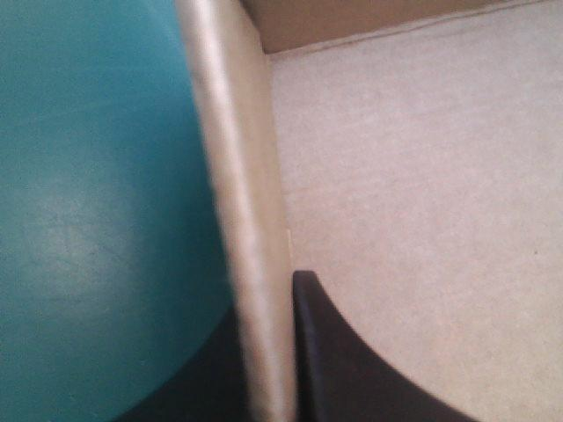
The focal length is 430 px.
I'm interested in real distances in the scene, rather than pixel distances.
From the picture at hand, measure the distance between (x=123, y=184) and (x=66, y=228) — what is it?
0.080 feet

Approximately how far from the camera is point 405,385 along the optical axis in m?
0.067

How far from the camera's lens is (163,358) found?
0.515 ft

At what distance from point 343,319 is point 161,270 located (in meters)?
0.080

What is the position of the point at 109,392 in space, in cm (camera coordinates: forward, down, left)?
(15.8, 7.3, 6.1)

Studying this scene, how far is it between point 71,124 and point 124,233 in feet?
0.127

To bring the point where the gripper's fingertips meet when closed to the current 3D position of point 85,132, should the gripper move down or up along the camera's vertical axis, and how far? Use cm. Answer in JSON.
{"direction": "up", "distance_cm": 5.0}

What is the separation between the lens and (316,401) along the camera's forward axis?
6.3 centimetres

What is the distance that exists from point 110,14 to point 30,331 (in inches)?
4.32

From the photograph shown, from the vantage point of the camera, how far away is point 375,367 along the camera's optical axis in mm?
73

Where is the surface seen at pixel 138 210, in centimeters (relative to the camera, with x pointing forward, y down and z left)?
(14.5, 0.7, 4.6)

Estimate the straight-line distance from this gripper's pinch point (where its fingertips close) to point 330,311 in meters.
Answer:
0.029

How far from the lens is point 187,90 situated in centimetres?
13.7

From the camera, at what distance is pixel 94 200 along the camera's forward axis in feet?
0.471

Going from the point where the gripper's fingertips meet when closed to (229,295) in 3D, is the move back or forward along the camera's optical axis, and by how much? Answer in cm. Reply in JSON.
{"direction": "forward", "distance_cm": 3.3}

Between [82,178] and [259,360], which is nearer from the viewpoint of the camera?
[259,360]

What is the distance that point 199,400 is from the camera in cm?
6.4

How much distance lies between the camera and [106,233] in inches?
5.75

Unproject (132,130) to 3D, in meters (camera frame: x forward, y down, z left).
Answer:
(0.139, -0.019, 0.046)

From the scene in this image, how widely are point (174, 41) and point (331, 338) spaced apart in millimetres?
99

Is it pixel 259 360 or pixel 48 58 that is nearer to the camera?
pixel 259 360

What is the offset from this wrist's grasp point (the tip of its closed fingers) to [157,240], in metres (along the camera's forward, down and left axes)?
(0.027, -0.014, 0.042)

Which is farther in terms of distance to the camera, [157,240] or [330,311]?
[157,240]

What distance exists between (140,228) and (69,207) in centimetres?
2.3

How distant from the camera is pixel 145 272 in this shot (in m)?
0.150
